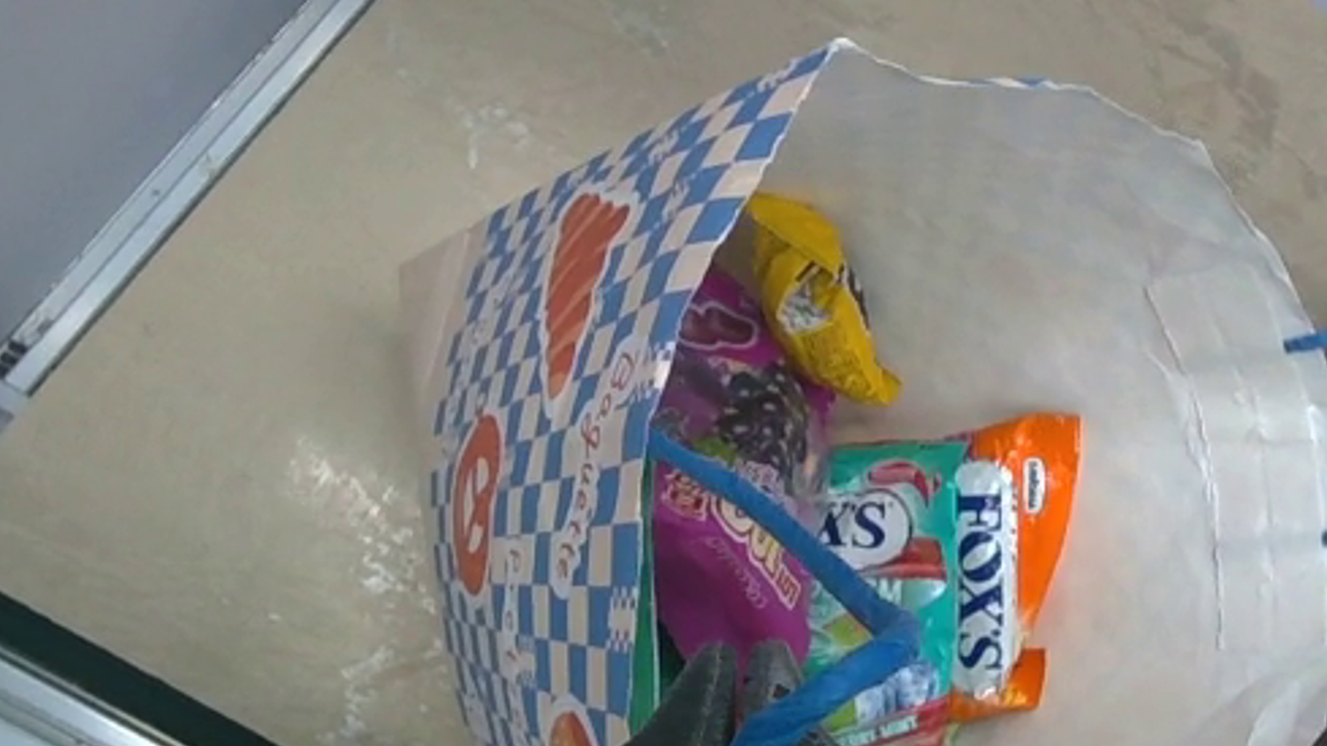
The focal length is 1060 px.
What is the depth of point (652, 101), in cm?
53.1
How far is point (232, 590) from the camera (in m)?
0.44
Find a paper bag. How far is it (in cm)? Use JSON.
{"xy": [1056, 256], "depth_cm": 40.7}
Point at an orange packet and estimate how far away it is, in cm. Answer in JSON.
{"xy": [1021, 465], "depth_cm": 44.2}
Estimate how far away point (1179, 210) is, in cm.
37.8
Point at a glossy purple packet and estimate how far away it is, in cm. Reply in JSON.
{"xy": [739, 405], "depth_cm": 40.8}
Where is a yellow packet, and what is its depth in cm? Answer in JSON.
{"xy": [810, 297], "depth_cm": 42.0}
